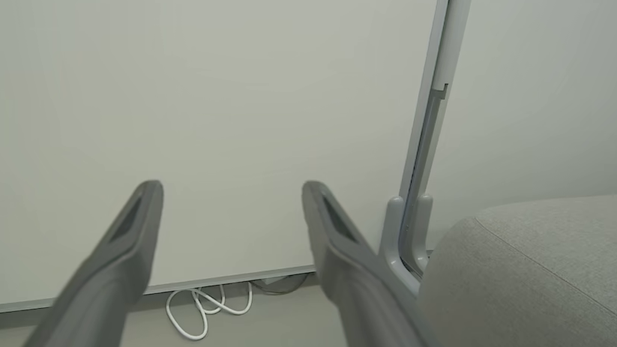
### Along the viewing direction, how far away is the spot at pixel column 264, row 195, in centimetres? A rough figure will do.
77

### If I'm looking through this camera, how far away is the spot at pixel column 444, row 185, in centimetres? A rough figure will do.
96

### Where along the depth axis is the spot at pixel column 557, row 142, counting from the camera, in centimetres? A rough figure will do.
104

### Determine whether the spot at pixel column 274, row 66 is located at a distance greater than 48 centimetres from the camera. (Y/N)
Y.

